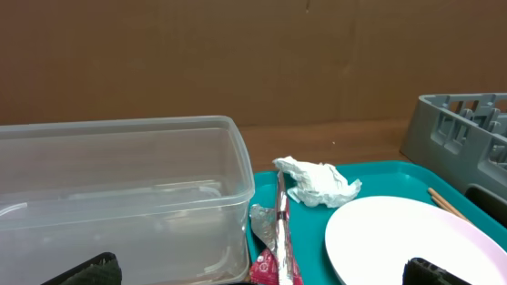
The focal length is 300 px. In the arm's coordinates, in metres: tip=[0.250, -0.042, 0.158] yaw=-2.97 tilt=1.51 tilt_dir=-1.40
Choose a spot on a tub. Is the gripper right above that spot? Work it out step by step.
Tub: at (107, 200)
Going straight down, the gripper lands: below the image
Error right in the image ≈ -0.193 m
Error up in the image ≈ 0.239 m
Image right, in the arm's axes = (cos(yaw), sin(yaw)) = (cos(-2.97), sin(-2.97)) = (-0.985, -0.171)
Image up, in the arm's axes = (-sin(yaw), cos(yaw)) = (0.171, -0.985)
Move = error right · image right + error up · image up = -0.193 · (-0.985, -0.171) + 0.239 · (0.171, -0.985) = (0.231, -0.202) m
New position = tip + move = (0.250, -0.042) + (0.231, -0.202) = (0.481, -0.244) m
Length of the move = √(0.231² + (-0.202)²) = 0.307 m
Lined up (within 0.02 m)? 0.307 ≥ 0.02, so no
